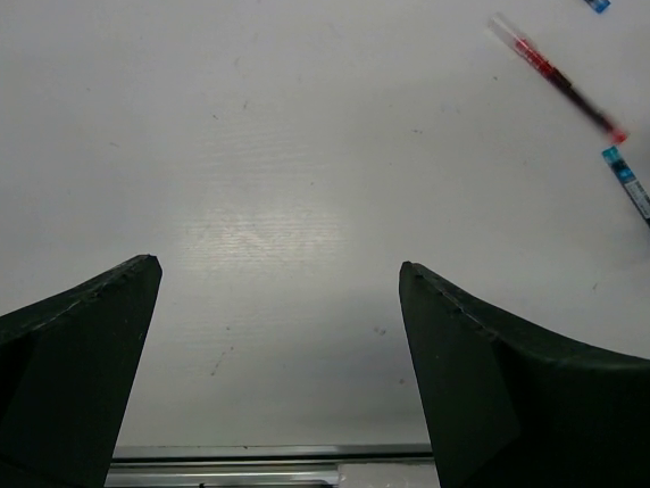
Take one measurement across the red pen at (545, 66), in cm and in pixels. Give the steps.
Physical size ≈ 14.1 cm
Edge pixels: (492, 17), (624, 139)
Size in the image = √((624 − 492)² + (139 − 17)²) = 180 px
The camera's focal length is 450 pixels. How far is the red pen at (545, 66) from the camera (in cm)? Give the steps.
Depth = focal length × physical size ÷ size in the image = 450 × 14.1 ÷ 180 = 35.2 cm
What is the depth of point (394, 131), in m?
0.357
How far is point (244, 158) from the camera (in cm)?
36.4
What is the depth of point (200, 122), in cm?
37.1
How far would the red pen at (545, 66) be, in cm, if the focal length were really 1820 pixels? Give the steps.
Depth = focal length × physical size ÷ size in the image = 1820 × 14.1 ÷ 180 = 142.6 cm
